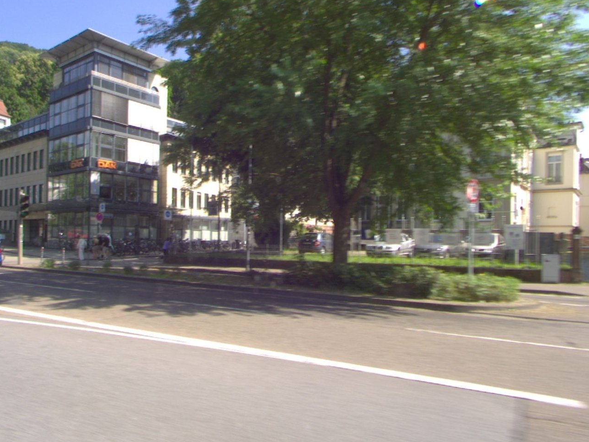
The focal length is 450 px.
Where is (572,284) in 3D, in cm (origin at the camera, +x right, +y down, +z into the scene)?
(1052, 237, 1855)

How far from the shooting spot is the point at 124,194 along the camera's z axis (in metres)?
47.1

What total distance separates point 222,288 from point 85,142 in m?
31.8

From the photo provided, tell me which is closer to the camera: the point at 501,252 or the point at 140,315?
the point at 140,315

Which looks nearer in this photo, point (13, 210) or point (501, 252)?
point (501, 252)

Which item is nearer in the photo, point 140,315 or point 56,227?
point 140,315

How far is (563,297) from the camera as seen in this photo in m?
16.0

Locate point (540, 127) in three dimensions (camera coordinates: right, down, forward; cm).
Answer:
(586, -214, 1171)

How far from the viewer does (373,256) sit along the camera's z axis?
25427 mm

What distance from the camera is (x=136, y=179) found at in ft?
134

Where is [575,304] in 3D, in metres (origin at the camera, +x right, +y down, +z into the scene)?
(7.94, 2.31, 13.86)

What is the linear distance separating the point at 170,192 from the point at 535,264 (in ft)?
109

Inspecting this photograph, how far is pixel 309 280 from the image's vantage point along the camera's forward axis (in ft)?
46.4

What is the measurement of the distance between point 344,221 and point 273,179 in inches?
129

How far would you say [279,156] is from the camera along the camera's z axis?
17174 millimetres

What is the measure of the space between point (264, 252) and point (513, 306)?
1635cm

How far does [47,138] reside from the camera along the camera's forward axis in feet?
138

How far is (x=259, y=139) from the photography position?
1487 cm

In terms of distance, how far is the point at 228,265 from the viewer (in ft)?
81.1

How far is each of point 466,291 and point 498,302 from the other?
3.11 feet

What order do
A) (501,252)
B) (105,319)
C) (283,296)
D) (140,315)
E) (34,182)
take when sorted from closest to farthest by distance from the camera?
(105,319) < (140,315) < (283,296) < (501,252) < (34,182)

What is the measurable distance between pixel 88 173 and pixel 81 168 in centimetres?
68

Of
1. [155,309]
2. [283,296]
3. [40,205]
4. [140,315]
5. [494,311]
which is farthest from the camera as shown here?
[40,205]
